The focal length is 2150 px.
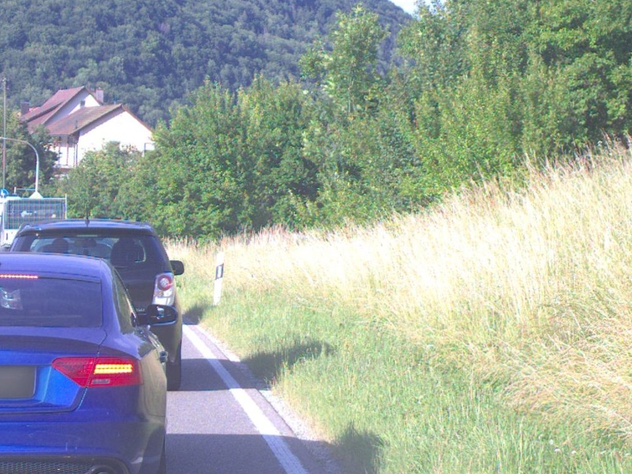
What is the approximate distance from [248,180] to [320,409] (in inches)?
2402

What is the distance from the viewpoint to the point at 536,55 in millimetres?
46465

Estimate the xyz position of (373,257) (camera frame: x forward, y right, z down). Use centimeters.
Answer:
(3097, 83, 30)

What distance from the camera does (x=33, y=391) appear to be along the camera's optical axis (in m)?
10.2

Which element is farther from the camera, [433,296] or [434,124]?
[434,124]

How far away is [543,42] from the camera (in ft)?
153

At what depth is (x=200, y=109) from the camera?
79.8m

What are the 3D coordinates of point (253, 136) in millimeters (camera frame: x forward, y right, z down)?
(78670, -2292, -3654)

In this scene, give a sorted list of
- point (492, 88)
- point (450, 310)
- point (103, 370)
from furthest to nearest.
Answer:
point (492, 88)
point (450, 310)
point (103, 370)

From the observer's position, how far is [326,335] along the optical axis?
84.3 feet

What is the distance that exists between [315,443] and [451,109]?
92.9ft

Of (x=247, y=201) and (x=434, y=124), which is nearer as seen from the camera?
(x=434, y=124)

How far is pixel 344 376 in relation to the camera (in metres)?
19.7

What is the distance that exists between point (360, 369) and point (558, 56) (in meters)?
29.1

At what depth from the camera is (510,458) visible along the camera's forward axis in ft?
39.3

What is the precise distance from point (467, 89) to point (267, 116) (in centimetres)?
3551

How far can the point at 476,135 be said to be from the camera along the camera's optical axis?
38947 mm

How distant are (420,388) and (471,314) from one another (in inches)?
190

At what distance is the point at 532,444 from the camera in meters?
12.4

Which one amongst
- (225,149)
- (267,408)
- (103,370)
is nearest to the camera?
(103,370)

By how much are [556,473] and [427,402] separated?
4431mm

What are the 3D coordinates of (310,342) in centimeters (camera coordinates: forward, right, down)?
(2569, -7, 125)

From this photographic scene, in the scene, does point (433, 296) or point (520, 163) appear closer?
point (433, 296)
